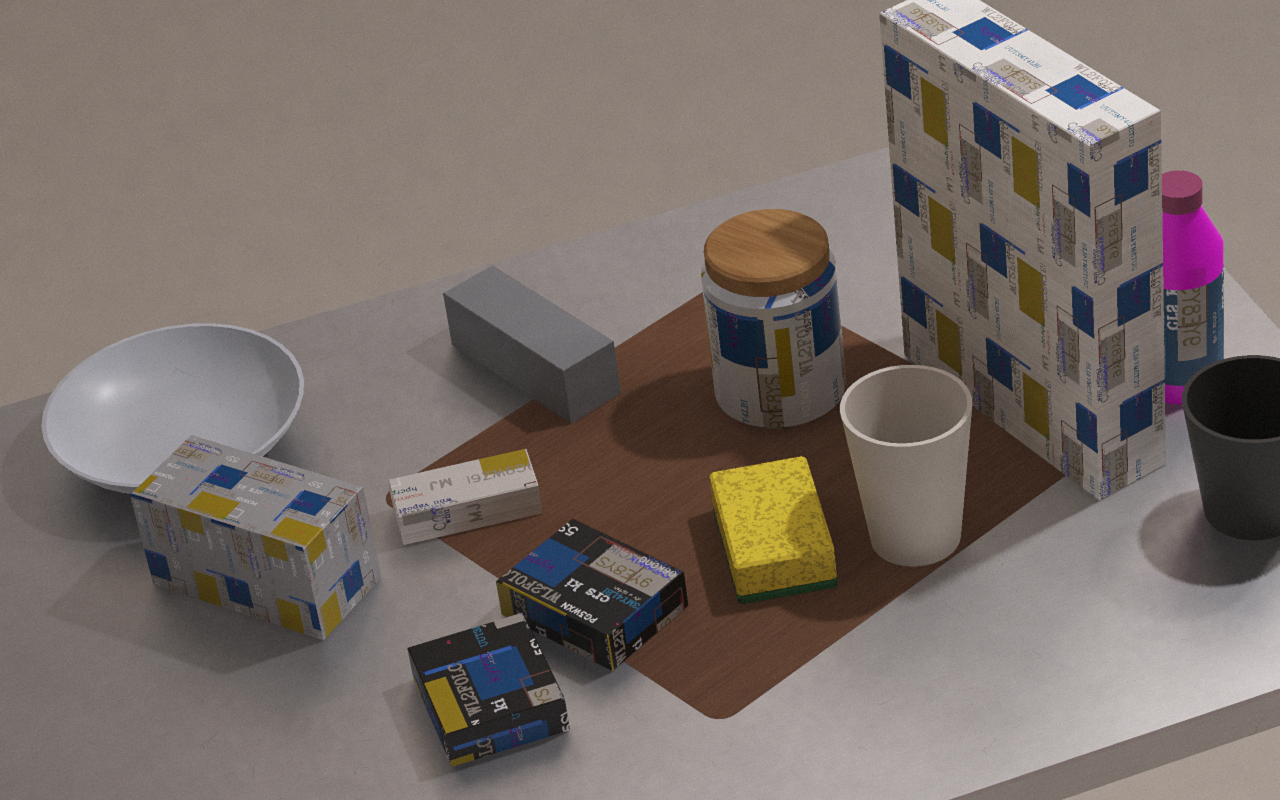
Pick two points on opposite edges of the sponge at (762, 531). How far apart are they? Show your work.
Physical size: about 6.4 cm
Endpoints: (721, 539), (824, 520)
Size in pixels = sqrt((824 - 721)^2 + (539 - 520)^2) = 105 px
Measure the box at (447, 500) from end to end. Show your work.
Physical size: about 9.1 cm
Endpoints: (395, 512), (536, 480)
Size in pixels = sqrt((536 - 395)^2 + (512 - 480)^2) = 145 px
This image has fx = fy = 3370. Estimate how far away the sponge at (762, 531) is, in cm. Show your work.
Distance = focal length * physical size / size in pixels = 3370 * 6.4 / 105 = 205.4 cm
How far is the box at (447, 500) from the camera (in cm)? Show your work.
Distance = focal length * physical size / size in pixels = 3370 * 9.1 / 145 = 211.5 cm
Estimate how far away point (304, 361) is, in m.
2.30
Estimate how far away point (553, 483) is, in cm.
216.7
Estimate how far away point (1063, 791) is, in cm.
193.0
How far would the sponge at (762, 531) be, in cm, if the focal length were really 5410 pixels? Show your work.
Distance = focal length * physical size / size in pixels = 5410 * 6.4 / 105 = 329.8 cm
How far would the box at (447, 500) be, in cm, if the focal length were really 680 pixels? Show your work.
Distance = focal length * physical size / size in pixels = 680 * 9.1 / 145 = 42.7 cm
